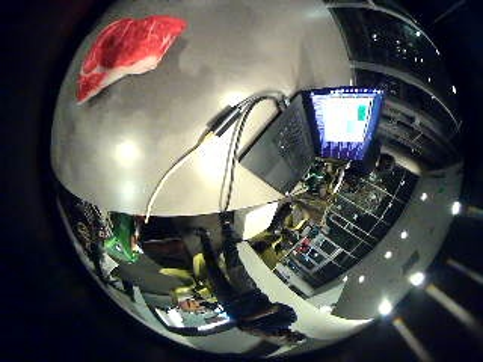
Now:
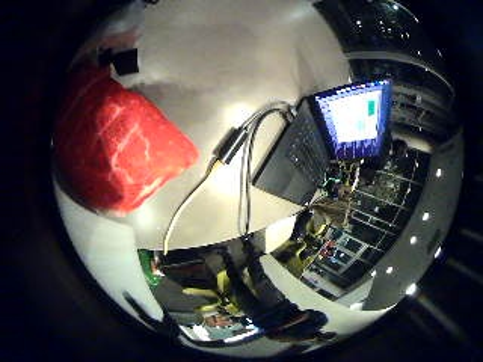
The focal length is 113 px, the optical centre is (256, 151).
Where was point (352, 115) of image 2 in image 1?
[342, 116]
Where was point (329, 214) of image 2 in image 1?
[308, 211]
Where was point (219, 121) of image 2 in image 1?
[217, 97]
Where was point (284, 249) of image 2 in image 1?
[261, 239]
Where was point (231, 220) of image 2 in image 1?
[214, 194]
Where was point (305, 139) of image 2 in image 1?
[294, 130]
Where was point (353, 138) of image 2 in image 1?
[341, 138]
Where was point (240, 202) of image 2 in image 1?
[224, 177]
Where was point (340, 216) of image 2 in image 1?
[318, 214]
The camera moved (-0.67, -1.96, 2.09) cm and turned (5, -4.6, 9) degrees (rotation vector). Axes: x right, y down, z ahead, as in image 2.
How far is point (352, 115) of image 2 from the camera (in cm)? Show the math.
Match in image 1: (342, 116)
Lens distortion: too large to triangulate
Depth by eye ≈ 24.4 cm
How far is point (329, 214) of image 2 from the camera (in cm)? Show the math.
Match in image 1: (308, 211)
Lens distortion: too large to triangulate
Depth by eye ≈ 99.1 cm
